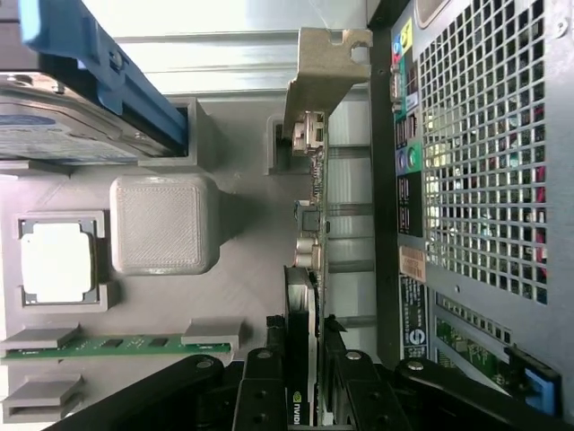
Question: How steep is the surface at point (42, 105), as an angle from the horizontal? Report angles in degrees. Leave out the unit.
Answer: 90

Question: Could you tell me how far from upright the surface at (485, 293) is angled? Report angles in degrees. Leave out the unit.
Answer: 2

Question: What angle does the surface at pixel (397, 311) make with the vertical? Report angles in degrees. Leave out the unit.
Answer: 81

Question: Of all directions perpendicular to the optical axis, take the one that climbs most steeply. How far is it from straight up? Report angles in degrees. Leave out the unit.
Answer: 86

